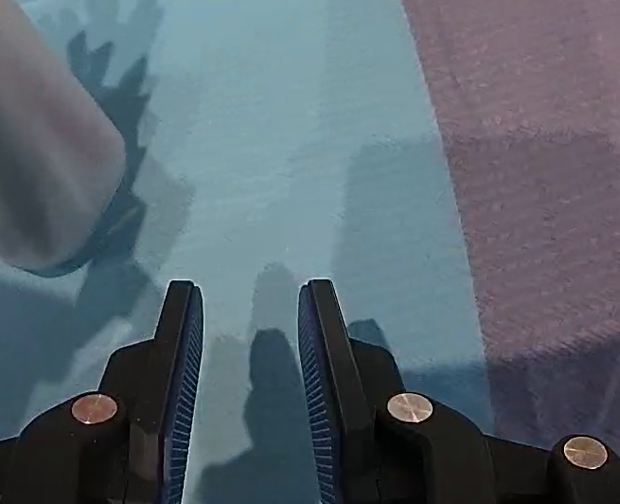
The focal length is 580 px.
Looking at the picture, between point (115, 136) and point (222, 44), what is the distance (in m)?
0.060

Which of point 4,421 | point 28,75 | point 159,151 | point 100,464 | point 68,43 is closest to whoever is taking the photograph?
point 100,464

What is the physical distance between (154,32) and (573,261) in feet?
0.618

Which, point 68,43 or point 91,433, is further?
point 68,43

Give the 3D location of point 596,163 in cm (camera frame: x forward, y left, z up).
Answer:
(16.2, -8.8, 2.4)

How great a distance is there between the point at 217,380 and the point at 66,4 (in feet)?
0.688

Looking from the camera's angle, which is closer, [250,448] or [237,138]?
[250,448]

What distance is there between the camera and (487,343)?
0.153 m

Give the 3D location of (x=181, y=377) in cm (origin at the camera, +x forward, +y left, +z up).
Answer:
(9.2, 2.0, -2.1)

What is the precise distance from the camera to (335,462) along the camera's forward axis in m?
0.082

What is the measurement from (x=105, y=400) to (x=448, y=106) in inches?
5.66

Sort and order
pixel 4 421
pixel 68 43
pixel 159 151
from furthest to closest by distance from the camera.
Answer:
pixel 68 43
pixel 159 151
pixel 4 421

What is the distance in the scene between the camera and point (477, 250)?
6.43 inches

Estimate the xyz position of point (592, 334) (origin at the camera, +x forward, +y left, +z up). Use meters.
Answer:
(0.145, -0.077, -0.025)

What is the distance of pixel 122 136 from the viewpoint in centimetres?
21.3

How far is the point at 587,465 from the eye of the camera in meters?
0.073

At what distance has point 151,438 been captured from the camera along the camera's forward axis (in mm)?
77

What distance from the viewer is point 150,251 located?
190 millimetres

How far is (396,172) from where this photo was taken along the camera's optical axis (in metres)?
0.179

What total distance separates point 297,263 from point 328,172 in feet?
0.104

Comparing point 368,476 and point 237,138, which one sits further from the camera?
point 237,138

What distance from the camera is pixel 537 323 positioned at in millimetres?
151

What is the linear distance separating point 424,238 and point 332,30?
90 mm
